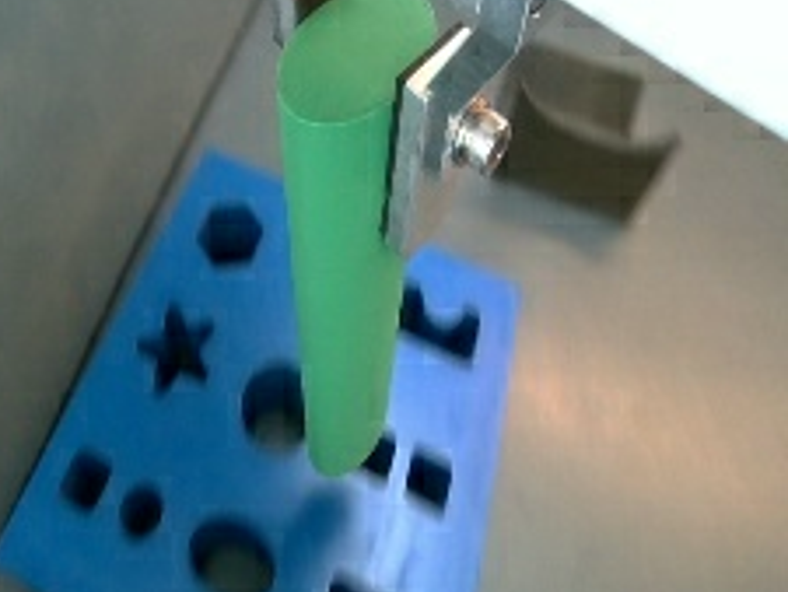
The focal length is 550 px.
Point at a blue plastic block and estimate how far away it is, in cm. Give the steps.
Position in the image: (159, 478)
Endpoints: (90, 370), (482, 549)
Size in the image = sqrt((482 - 90)^2 + (549 - 370)^2) = 431 px
True size: about 22.7 cm
Depth = focal length * true size / size in the image = 550 * 22.7 / 431 = 29.0 cm
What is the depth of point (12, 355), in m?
0.326
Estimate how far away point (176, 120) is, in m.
0.446
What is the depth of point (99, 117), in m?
0.390
